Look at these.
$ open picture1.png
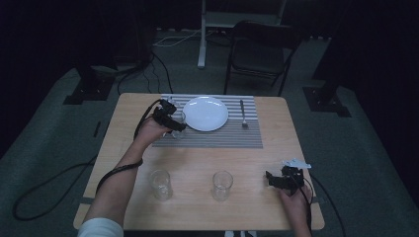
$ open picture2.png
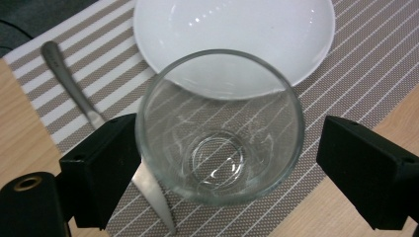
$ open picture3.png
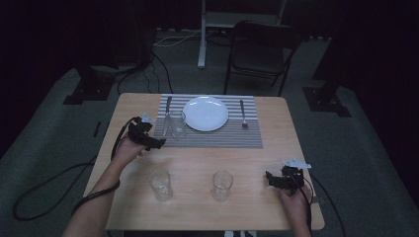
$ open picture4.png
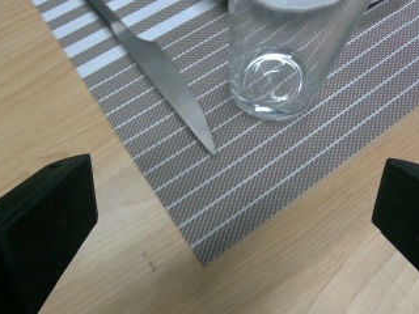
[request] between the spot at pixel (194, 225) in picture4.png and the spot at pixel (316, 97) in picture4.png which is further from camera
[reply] the spot at pixel (316, 97) in picture4.png
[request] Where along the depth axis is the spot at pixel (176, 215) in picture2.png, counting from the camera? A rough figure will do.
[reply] 17 cm
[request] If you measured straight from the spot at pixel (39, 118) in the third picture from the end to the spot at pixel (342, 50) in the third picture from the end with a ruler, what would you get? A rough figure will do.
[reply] 31 cm
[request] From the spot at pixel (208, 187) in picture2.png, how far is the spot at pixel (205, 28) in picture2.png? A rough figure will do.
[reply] 16 cm
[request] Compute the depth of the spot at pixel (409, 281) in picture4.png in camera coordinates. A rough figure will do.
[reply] 14 cm
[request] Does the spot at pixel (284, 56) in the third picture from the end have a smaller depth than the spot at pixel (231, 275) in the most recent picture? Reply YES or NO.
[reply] NO
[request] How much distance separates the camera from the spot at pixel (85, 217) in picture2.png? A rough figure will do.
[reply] 7 cm
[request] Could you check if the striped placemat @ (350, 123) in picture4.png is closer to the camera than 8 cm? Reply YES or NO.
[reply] NO
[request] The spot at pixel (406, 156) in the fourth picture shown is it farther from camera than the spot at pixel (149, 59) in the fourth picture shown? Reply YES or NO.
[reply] NO
